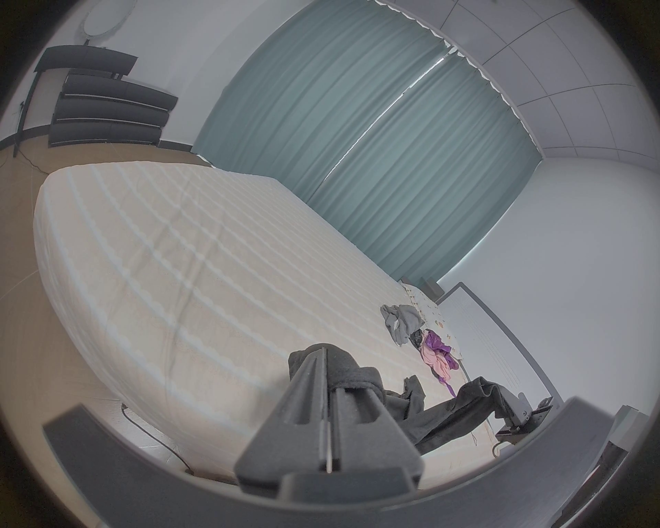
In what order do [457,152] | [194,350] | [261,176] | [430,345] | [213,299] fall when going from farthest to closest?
[457,152] > [261,176] > [430,345] > [213,299] > [194,350]

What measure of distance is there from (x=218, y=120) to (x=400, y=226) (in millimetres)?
2342

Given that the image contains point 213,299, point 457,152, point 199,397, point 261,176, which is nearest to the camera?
point 199,397

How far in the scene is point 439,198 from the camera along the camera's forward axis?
1.559 metres

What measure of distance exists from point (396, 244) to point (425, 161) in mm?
890

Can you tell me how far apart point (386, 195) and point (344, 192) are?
1.357 feet

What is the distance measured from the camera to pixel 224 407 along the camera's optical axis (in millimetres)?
177

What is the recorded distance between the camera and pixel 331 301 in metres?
0.571

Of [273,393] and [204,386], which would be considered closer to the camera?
[204,386]

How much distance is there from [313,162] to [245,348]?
172.5cm

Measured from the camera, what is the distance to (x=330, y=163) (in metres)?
1.563

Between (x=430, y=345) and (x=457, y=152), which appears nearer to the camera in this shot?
(x=430, y=345)

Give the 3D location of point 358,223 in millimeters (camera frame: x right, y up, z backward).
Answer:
(293, 409, -1757)

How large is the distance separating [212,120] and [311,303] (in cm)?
236.7

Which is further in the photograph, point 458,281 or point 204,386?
point 458,281

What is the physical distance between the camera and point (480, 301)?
1.230 meters

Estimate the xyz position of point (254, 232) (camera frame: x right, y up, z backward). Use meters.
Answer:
(-0.248, 0.105, -0.560)

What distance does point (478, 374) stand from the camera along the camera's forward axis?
2.845ft

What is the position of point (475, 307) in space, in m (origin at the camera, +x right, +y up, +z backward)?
(1.254, -0.371, -1.235)

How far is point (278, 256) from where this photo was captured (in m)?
0.553

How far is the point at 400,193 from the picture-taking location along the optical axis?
1593 mm

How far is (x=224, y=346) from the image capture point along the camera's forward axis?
244 mm

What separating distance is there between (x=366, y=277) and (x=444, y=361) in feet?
2.025
